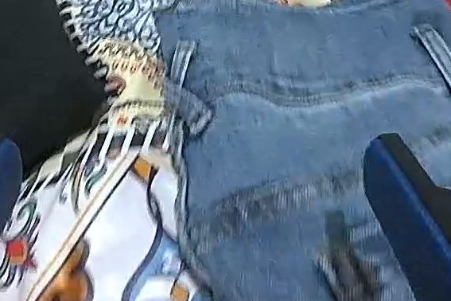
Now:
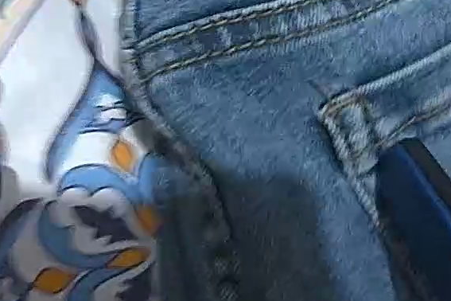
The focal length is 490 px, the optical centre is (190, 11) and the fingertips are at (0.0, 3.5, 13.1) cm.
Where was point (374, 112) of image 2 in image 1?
[359, 256]
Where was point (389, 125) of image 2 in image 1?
[372, 263]
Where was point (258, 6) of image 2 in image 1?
[268, 192]
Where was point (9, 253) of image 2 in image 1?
out of view
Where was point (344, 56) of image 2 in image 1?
[332, 220]
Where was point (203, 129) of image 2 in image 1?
[232, 279]
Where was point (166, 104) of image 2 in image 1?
[206, 264]
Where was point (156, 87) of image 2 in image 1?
[199, 252]
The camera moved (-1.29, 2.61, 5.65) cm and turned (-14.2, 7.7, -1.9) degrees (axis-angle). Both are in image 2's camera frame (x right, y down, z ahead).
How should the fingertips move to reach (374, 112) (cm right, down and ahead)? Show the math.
In image 1: (359, 256)
Lens distortion: too large to triangulate
Estimated depth ≈ 11.6 cm
Right of the camera ≈ 4.7 cm
Down from the camera ≈ 2.6 cm
Offset = (right, down, depth) − fingertips = (4.7, 2.6, 11.6) − (0.0, 3.5, 13.1) = (4.7, -0.9, -1.5) cm
Between the fingers? maybe
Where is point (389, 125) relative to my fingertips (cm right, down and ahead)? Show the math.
In image 1: (372, 263)
Lens distortion: too large to triangulate
Estimated depth ≈ 11.5 cm
Right of the camera ≈ 5.1 cm
Down from the camera ≈ 2.9 cm
Offset = (right, down, depth) − fingertips = (5.1, 2.9, 11.5) − (0.0, 3.5, 13.1) = (5.1, -0.6, -1.6) cm
Between the fingers? no
